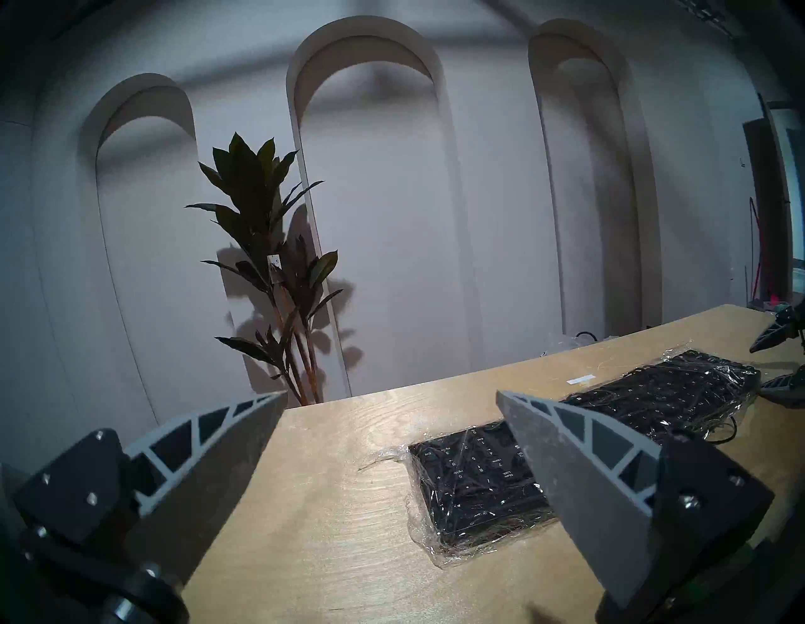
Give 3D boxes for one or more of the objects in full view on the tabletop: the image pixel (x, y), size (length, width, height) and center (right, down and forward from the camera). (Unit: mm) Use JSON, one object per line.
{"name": "black keyboard", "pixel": [478, 486], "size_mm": [113, 104, 25], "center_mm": [70, 160, 272]}

